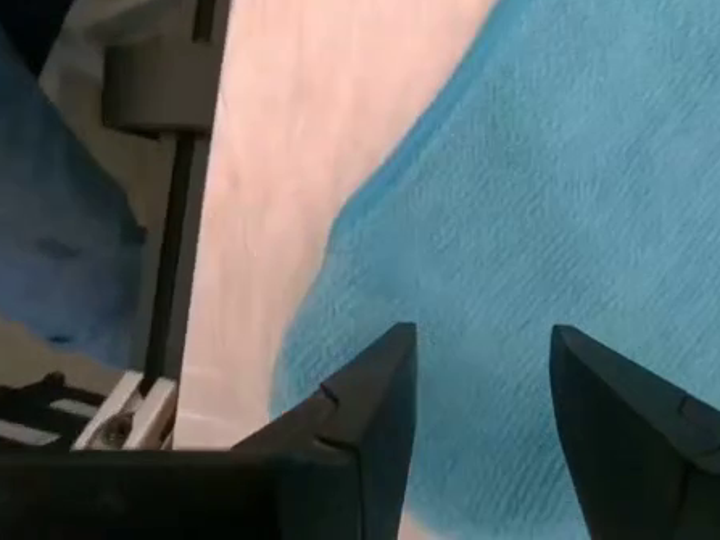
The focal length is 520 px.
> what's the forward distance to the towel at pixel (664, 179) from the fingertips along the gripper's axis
0.032 metres.
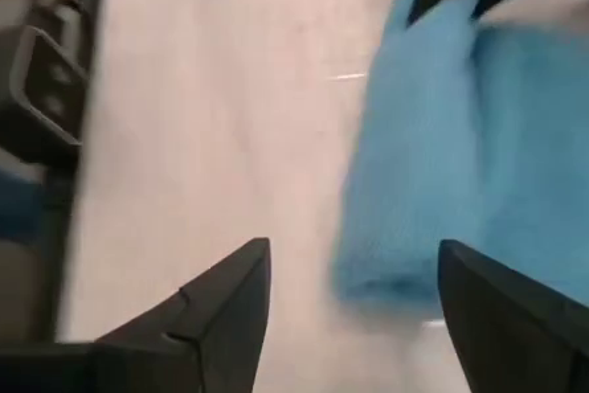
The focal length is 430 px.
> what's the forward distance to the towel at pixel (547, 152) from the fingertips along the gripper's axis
0.081 metres.
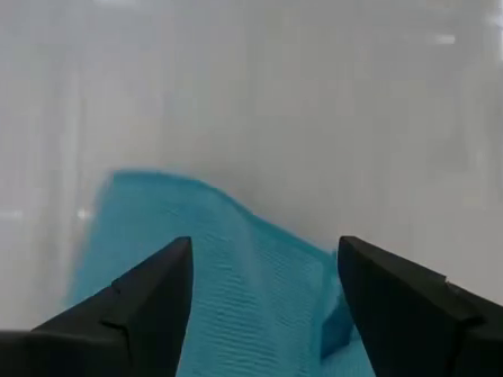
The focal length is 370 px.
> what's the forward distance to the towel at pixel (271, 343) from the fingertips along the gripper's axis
0.036 metres.
